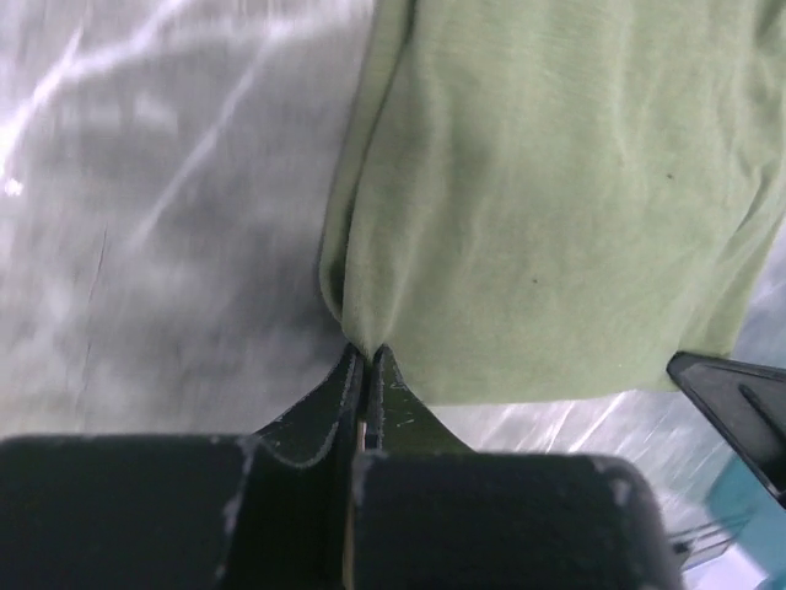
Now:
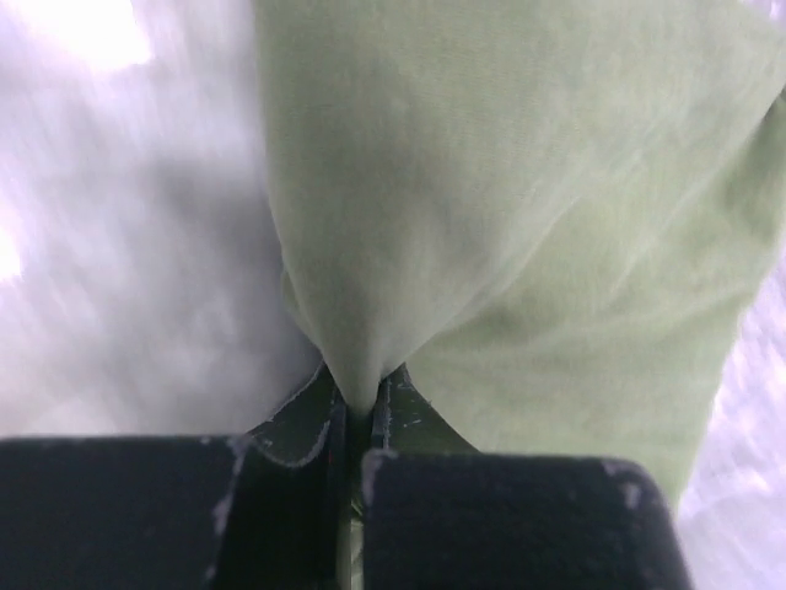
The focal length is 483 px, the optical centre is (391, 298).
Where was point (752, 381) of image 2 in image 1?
out of view
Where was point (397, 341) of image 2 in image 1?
moved
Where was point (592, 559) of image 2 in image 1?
on the gripper
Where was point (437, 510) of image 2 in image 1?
on the gripper
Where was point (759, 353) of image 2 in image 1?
out of view
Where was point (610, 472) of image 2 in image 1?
on the gripper
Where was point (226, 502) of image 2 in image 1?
on the gripper
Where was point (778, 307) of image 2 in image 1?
out of view
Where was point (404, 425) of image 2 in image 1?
on the gripper
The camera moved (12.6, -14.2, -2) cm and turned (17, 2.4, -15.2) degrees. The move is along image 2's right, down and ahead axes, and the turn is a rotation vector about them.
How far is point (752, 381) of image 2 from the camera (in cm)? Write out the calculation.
In image 1: out of view, so can't triangulate
Estimated depth ≈ 30.4 cm
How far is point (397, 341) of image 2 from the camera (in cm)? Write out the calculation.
In image 1: it moved, so can't triangulate
Estimated depth ≈ 14.1 cm
